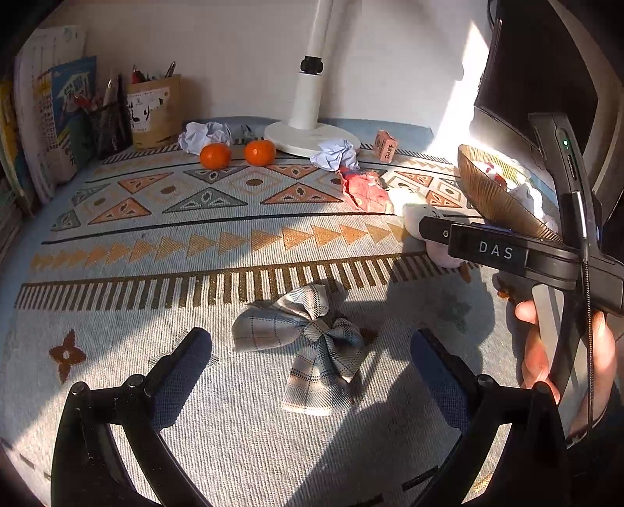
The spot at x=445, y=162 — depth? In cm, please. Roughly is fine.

44 centimeters.

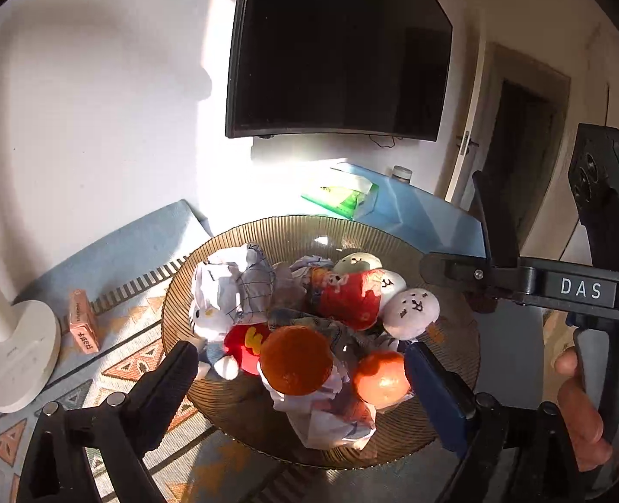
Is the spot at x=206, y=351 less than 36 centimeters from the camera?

Yes.

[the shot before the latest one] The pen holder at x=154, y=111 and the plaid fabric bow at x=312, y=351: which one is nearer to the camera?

The plaid fabric bow.

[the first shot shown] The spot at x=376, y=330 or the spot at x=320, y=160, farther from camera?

The spot at x=320, y=160.

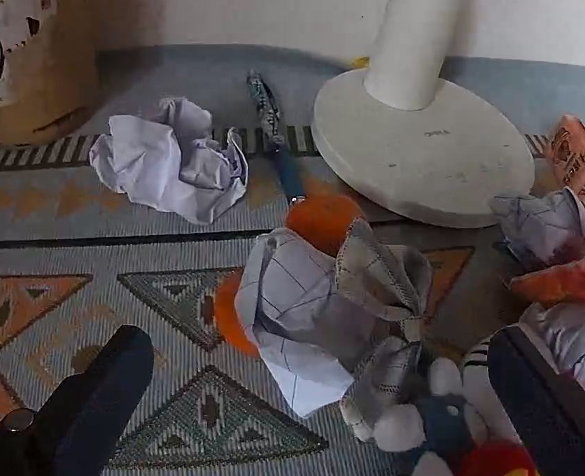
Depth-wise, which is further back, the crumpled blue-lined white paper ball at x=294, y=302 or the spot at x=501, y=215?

The spot at x=501, y=215.

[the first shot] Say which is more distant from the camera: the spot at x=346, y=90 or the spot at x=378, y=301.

The spot at x=346, y=90.

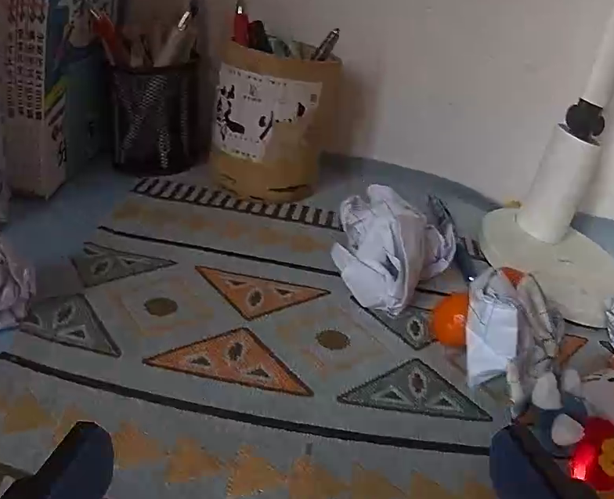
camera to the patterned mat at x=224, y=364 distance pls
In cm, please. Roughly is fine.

24 centimeters.

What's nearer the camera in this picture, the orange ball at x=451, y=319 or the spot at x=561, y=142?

The orange ball at x=451, y=319.

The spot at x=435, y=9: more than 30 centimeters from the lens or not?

Yes.

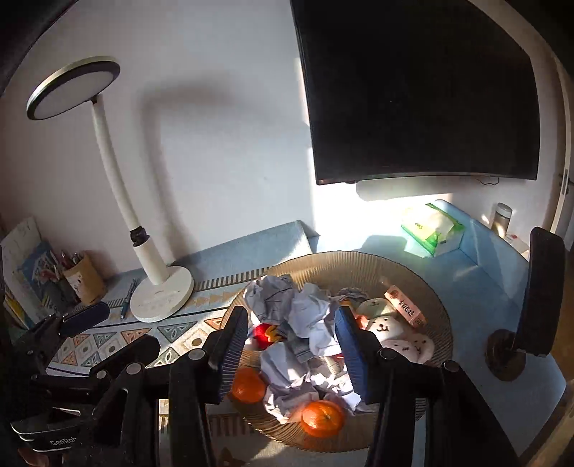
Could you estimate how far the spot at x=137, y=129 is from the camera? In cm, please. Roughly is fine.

31 centimeters.

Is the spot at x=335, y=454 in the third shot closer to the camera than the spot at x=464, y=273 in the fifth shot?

Yes.

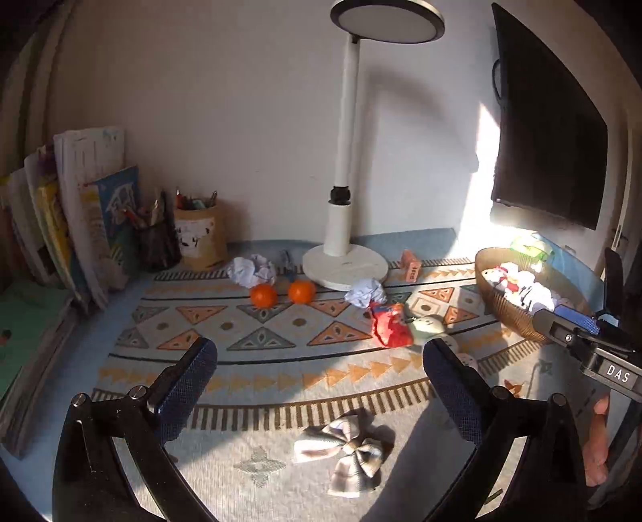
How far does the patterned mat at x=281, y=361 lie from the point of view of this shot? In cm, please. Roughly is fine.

27 centimeters.

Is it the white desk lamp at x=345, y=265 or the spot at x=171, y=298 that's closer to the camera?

The spot at x=171, y=298.

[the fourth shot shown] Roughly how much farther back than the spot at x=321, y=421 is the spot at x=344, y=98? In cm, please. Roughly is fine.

21 centimeters.

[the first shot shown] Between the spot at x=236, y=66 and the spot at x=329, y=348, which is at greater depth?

The spot at x=236, y=66.

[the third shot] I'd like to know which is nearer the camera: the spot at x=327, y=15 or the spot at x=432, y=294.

The spot at x=432, y=294.

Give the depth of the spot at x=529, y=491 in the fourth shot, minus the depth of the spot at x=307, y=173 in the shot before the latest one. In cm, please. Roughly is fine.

-35 centimeters.

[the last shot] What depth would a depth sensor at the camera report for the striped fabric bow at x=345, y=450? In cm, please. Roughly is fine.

17 centimeters.

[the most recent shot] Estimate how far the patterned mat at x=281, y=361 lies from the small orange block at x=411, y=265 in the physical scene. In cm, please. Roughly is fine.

28 centimeters.

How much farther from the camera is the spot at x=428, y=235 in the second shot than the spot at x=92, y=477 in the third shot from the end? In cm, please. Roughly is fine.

42 centimeters.

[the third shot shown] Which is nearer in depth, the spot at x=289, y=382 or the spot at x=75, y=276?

The spot at x=289, y=382.

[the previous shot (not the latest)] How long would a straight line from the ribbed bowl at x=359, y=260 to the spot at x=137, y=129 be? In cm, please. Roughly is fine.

48 centimeters.

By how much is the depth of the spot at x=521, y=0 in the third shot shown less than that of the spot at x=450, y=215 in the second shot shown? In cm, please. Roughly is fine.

17 centimeters.

